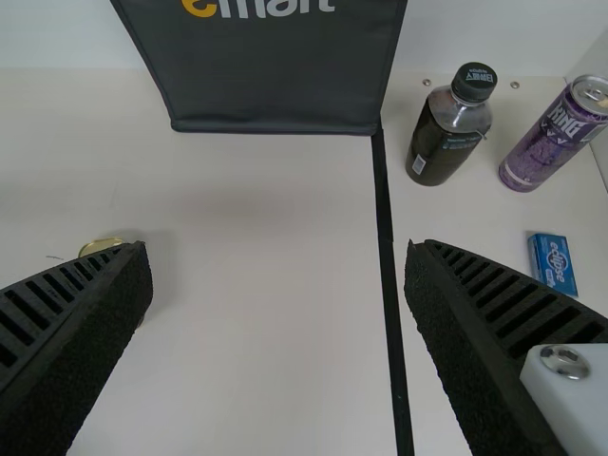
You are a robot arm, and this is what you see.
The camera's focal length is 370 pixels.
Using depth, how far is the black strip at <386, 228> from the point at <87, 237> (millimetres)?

I get 381 mm.

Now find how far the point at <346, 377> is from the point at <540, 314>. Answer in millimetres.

roughly 359 mm

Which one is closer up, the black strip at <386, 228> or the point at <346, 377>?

That would be the point at <346, 377>.

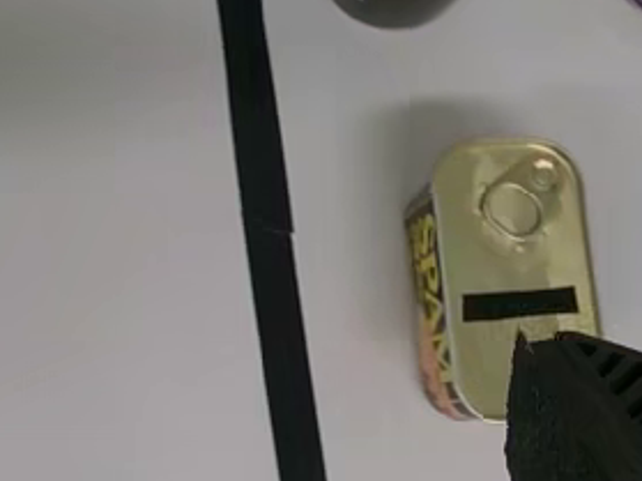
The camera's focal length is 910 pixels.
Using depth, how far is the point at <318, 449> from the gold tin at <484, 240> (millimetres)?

I get 102 mm.

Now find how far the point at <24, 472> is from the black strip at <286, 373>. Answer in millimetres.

roughly 107 mm

